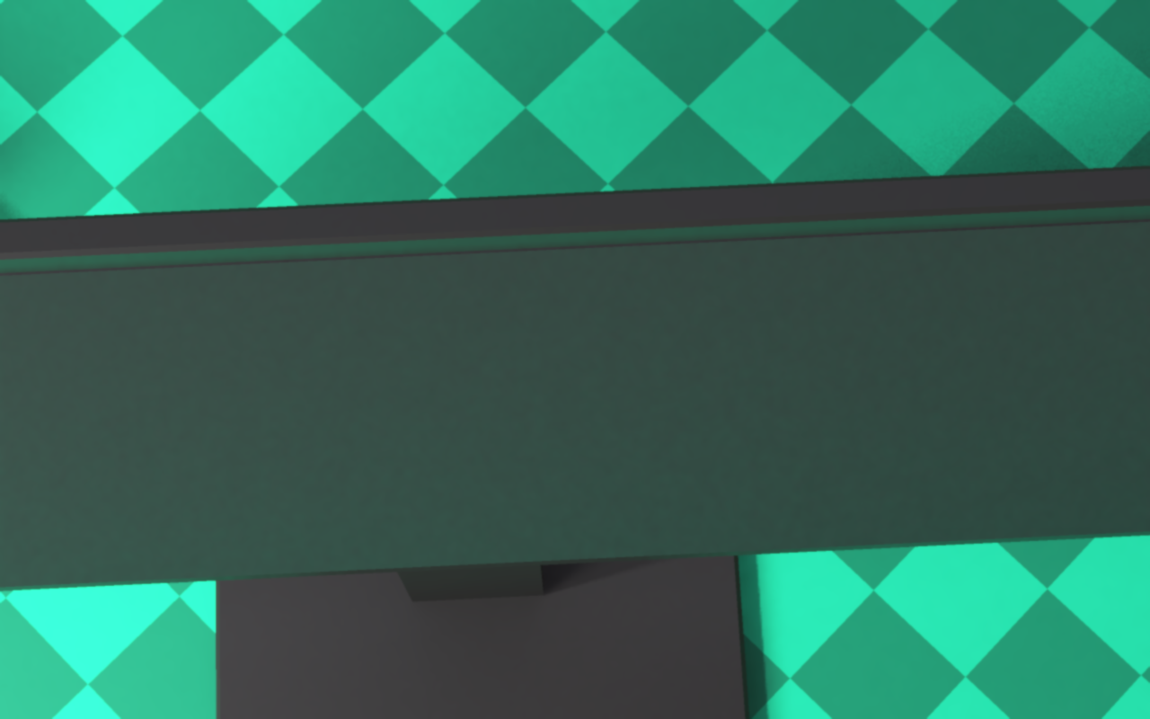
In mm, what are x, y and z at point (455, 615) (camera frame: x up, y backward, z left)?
(-107, -868, 50)

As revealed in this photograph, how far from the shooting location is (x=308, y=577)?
2.863 feet

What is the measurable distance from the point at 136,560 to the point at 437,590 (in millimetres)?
178

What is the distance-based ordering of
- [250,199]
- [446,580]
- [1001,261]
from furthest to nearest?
[250,199] → [446,580] → [1001,261]

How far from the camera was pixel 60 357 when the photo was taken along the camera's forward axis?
1.489ft

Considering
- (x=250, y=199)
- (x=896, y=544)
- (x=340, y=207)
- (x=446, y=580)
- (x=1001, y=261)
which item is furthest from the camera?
(x=250, y=199)

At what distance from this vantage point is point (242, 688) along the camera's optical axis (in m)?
0.86

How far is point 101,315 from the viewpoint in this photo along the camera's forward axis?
426 mm

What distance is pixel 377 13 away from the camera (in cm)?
95.2

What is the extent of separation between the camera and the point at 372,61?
0.94 meters

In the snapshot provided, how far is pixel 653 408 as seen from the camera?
1.721ft

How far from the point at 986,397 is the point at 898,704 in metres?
0.36

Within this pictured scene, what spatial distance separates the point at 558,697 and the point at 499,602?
46 mm

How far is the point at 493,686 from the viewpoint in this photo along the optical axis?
861 millimetres

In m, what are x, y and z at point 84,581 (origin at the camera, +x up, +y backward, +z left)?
(-0.077, -0.726, 0.171)

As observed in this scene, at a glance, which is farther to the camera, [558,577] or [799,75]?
[799,75]

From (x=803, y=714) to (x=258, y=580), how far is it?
0.23m

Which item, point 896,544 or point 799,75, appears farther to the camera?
point 799,75

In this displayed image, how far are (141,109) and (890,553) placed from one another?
15.25 inches

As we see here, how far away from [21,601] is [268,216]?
536 mm

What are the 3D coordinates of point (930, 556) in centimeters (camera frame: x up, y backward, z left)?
(-8.4, -88.4, -15.1)

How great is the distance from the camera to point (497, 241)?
39.4 centimetres
